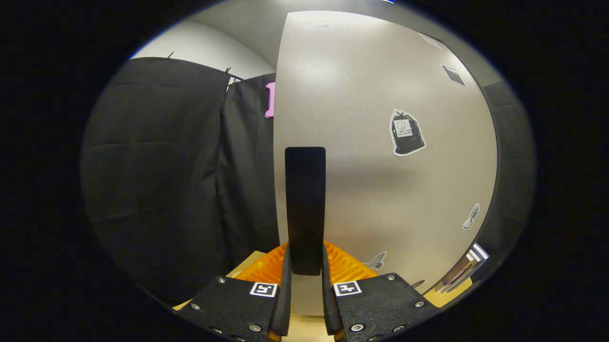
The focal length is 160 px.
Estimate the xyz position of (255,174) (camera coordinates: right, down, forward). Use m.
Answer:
(-0.358, -0.024, 0.997)

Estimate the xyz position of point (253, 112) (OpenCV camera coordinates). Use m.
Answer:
(-0.414, -0.551, 1.018)

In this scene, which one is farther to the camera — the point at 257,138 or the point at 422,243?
the point at 257,138

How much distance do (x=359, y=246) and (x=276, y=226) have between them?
3.003 ft

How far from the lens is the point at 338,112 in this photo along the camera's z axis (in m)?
0.15

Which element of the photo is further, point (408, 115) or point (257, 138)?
point (257, 138)

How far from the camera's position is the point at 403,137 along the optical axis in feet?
0.48

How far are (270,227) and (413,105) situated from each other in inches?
41.78

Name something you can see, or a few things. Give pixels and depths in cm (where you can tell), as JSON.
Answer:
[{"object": "tall black handle", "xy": [305, 199], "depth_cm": 12.0}, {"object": "grey cabinet door", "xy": [380, 190], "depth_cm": 16.0}, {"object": "dark band", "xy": [504, 166]}]

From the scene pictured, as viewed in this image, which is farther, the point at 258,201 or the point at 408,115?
the point at 258,201

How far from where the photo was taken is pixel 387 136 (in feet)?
0.50

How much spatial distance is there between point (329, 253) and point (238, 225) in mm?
1052

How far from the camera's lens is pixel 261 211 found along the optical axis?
992mm

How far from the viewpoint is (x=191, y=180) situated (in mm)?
752

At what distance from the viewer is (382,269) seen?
169mm

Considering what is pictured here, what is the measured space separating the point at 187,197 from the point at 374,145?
989 millimetres

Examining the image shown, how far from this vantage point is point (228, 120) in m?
0.98

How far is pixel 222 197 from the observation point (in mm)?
937
